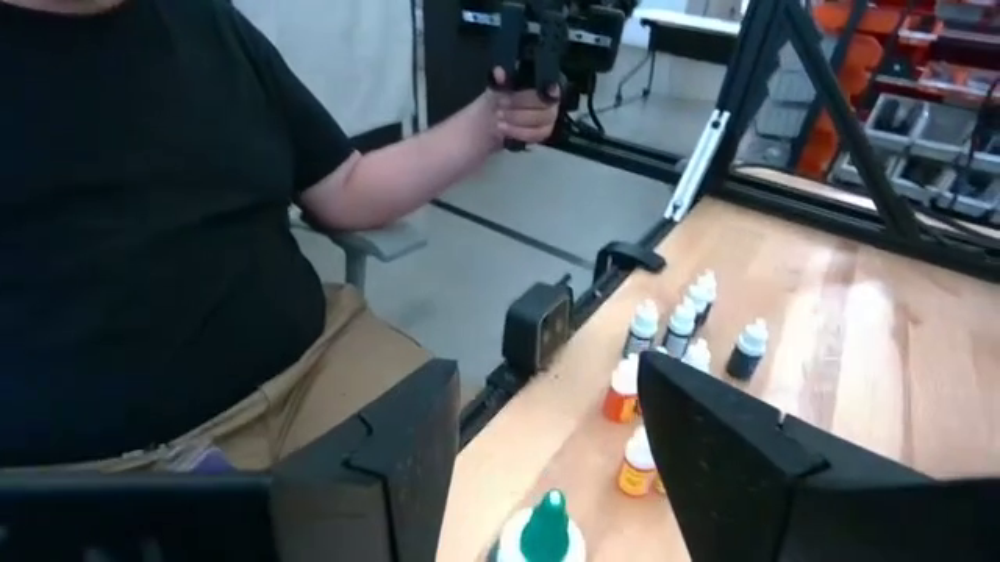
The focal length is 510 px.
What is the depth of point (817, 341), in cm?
42.2
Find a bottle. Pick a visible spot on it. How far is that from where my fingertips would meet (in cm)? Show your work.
Where the fingertips would meet: at (551, 371), depth ≈ 10.9 cm
Bottle: at (752, 342), depth ≈ 35.7 cm
Forward = object depth - fingertip depth = 35.7 - 10.9 = 24.8 cm
Right of the fingertips ≈ 16.6 cm
Down from the fingertips ≈ 2.2 cm
Distance = √(forward² + right² + down²) = √(24.8² + 16.6² + 2.2²) = 29.9 cm
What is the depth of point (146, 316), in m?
0.454
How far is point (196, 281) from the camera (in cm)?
48.7
